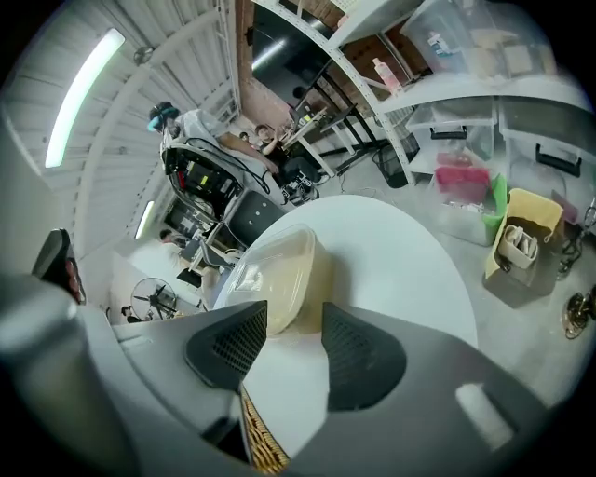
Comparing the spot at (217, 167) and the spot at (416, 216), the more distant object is the spot at (416, 216).
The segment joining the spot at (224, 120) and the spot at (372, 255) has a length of 5.06 meters.
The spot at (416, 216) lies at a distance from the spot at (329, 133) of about 1.89 meters.
